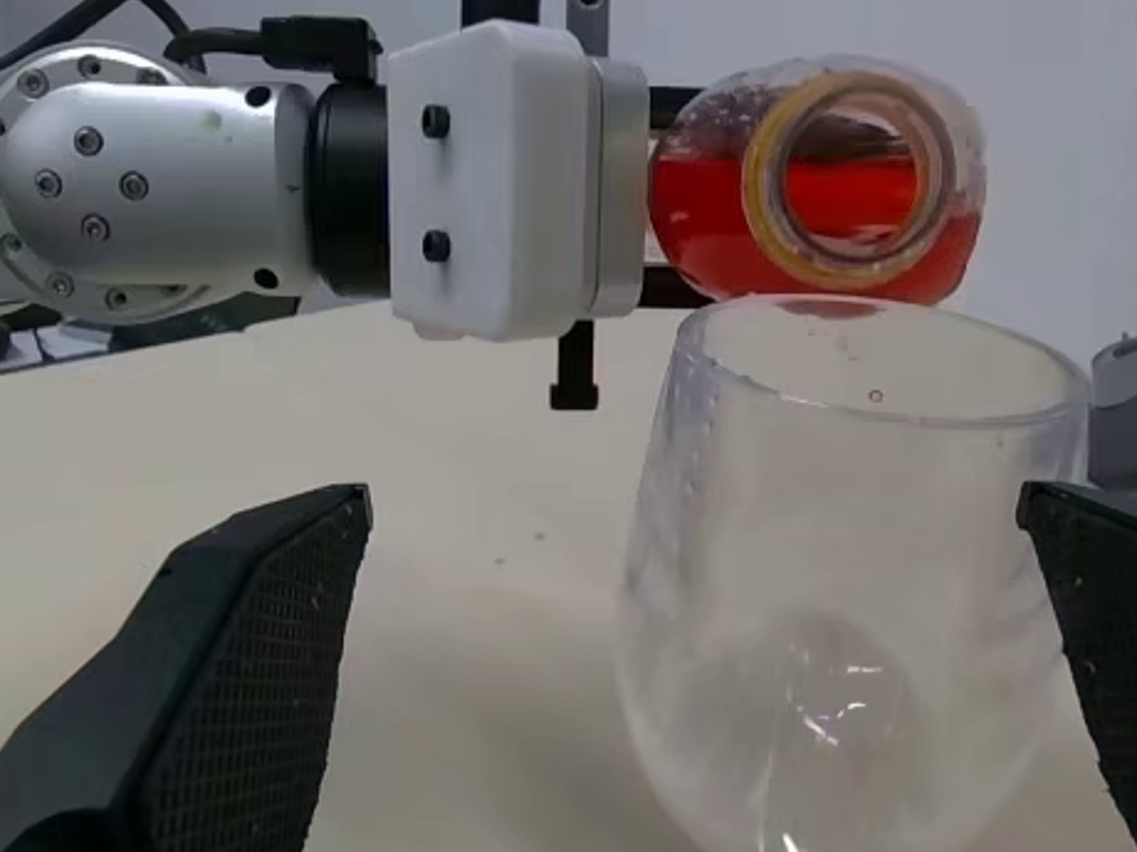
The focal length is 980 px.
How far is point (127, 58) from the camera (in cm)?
20.2
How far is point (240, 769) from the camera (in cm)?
6.9
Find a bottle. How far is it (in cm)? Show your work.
Location: (826, 174)
Opposite edges: (650, 173), (981, 184)
Apparent size = sqrt((981 - 650)^2 + (184 - 173)^2) = 331 px
Real size ≈ 5.8 cm
Depth = focal length * real size / apparent size = 980 * 5.8 / 331 = 17.2 cm
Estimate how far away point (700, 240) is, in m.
0.18
